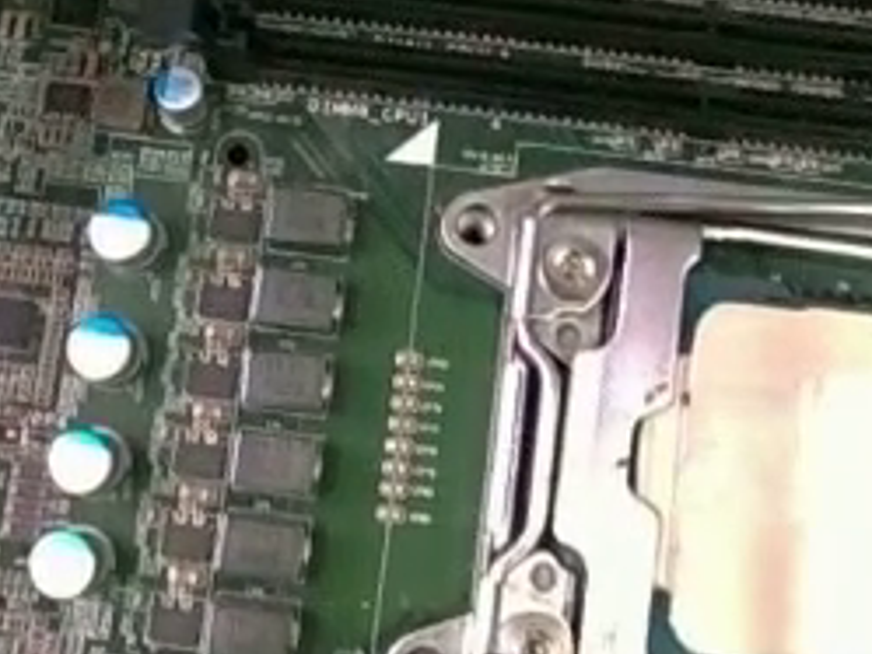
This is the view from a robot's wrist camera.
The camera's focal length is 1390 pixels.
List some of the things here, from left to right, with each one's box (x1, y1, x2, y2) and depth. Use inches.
1. blue silver capacitor: [28, 525, 112, 602]; 6.6 in
2. blue silver capacitor: [63, 311, 147, 385]; 6.8 in
3. blue silver capacitor: [84, 196, 165, 269]; 6.9 in
4. blue silver capacitor: [151, 56, 210, 136]; 7.0 in

